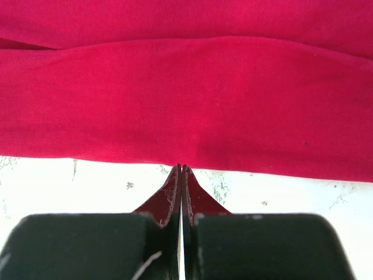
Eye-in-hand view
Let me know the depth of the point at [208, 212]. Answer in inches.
Roughly 3.1 inches.

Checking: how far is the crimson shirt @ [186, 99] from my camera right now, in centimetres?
Estimated at 18.4 centimetres.

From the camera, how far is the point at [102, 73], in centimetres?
It's roughly 18.5 centimetres from the lens.

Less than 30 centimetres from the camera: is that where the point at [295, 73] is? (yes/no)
Yes

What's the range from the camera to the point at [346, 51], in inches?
Around 6.6 inches.

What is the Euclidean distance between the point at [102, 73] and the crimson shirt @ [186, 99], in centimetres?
Estimated: 7.2 centimetres.

